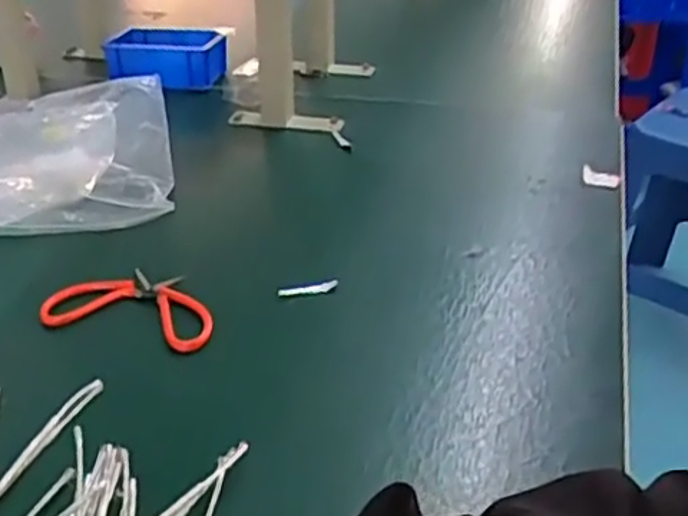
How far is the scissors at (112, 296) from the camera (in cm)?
63.4
